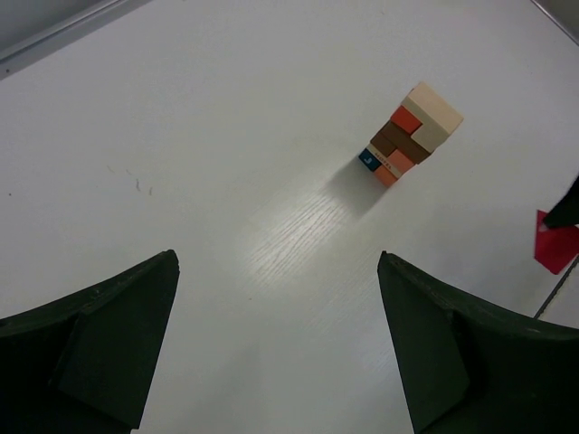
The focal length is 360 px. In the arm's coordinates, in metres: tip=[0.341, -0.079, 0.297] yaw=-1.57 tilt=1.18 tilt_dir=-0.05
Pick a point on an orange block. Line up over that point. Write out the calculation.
Orange block: pixel (403, 117)
Where the gripper would land: (256, 306)
Error right in the picture ≈ 0.152 m
Error up in the picture ≈ 0.194 m
Picture right, in the arm's axes = (cos(yaw), sin(yaw)) = (cos(-1.57), sin(-1.57)) = (0.001, -1.000)
Picture up, in the arm's axes = (-sin(yaw), cos(yaw)) = (1.000, 0.001)
Move = error right * picture right + error up * picture up = 0.152 * (0.001, -1.000) + 0.194 * (1.000, 0.001) = (0.194, -0.152) m
New position = tip + move = (0.341, -0.079) + (0.194, -0.152) = (0.535, -0.231) m
Length of the move = sqrt(0.194^2 + (-0.152)^2) = 0.246 m
Already lined up (within 0.02 m)? 0.246 >= 0.02, so no
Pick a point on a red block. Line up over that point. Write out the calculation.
Red block: pixel (555, 244)
Where the gripper would land: (256, 306)
Error right in the picture ≈ 0.250 m
Error up in the picture ≈ 0.041 m
Picture right, in the arm's axes = (cos(yaw), sin(yaw)) = (cos(-1.57), sin(-1.57)) = (0.001, -1.000)
Picture up, in the arm's axes = (-sin(yaw), cos(yaw)) = (1.000, 0.001)
Move = error right * picture right + error up * picture up = 0.250 * (0.001, -1.000) + 0.041 * (1.000, 0.001) = (0.041, -0.250) m
New position = tip + move = (0.341, -0.079) + (0.041, -0.250) = (0.382, -0.329) m
Length of the move = sqrt(0.041^2 + (-0.250)^2) = 0.253 m
Already lined up (within 0.02 m)? 0.253 >= 0.02, so no
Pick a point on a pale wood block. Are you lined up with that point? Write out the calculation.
Pale wood block: pixel (422, 101)
Where the gripper would land: (256, 306)
Error right in the picture ≈ 0.161 m
Error up in the picture ≈ 0.195 m
Picture right, in the arm's axes = (cos(yaw), sin(yaw)) = (cos(-1.57), sin(-1.57)) = (0.001, -1.000)
Picture up, in the arm's axes = (-sin(yaw), cos(yaw)) = (1.000, 0.001)
Move = error right * picture right + error up * picture up = 0.161 * (0.001, -1.000) + 0.195 * (1.000, 0.001) = (0.195, -0.161) m
New position = tip + move = (0.341, -0.079) + (0.195, -0.161) = (0.536, -0.240) m
Length of the move = sqrt(0.195^2 + (-0.161)^2) = 0.253 m
Lined up (within 0.02 m)? 0.253 >= 0.02, so no
